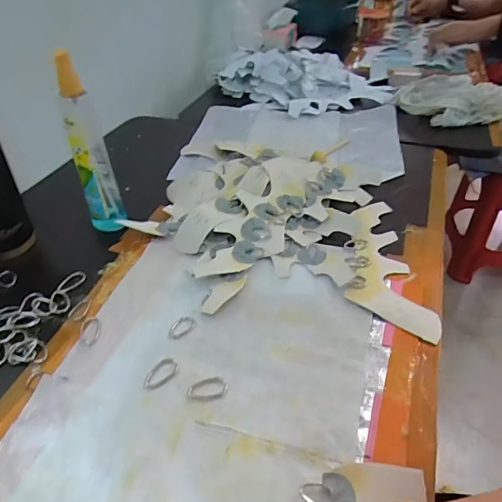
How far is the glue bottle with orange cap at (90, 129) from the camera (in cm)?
50.5
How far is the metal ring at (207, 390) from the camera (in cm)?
37.0
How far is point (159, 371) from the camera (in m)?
0.38
